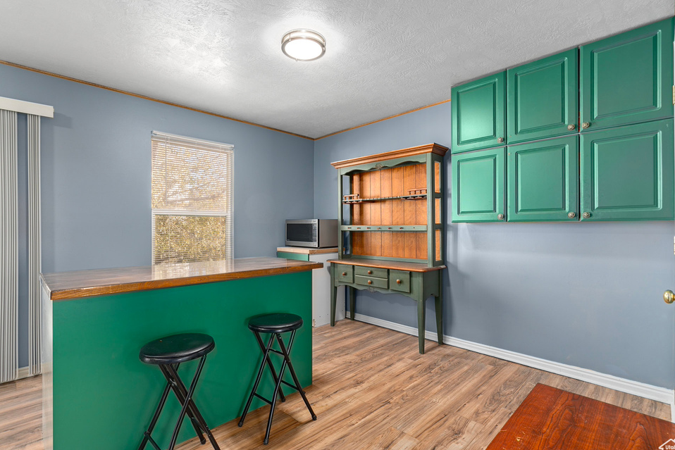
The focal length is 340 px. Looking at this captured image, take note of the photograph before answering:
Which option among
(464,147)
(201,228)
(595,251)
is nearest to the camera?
(595,251)

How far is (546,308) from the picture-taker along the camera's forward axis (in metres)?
2.88

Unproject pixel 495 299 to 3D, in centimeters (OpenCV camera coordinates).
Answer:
(147, 70, 318)

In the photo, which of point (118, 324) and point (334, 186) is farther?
point (334, 186)

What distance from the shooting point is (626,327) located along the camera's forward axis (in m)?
2.52

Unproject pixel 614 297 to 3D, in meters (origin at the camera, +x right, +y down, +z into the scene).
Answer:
(2.06, 0.54, 2.57)

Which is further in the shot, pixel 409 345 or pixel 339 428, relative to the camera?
pixel 409 345

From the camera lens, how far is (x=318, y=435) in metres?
1.98

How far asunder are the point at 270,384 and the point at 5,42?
3.08 meters

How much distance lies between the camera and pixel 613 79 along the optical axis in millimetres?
2388

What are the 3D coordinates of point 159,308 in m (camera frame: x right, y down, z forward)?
(-0.99, 0.46, 1.84)

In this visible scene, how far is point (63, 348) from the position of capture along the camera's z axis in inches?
60.6

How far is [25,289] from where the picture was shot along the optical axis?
8.84 ft

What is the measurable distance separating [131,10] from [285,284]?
1.99 metres

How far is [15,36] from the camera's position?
7.47 feet

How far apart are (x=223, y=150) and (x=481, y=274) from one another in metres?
3.13

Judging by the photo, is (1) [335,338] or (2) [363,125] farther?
(2) [363,125]

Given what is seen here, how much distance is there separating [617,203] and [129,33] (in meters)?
3.51

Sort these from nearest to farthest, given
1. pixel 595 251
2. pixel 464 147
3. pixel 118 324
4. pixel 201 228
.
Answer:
pixel 118 324
pixel 595 251
pixel 464 147
pixel 201 228

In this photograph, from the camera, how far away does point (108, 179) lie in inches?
121

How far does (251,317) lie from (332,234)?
2.25 meters

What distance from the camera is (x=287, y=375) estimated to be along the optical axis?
247cm

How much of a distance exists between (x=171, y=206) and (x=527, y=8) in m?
3.42
